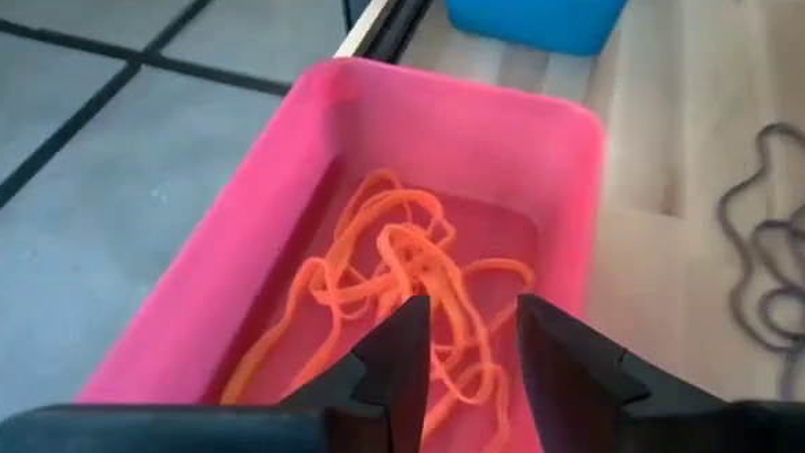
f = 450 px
I'm teleoperating. How do I nudge the gripper in its own frame to get to the pink basket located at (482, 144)? In meters, please. Number only. Positive means right and up and forward.
(0.010, 0.026, 0.112)
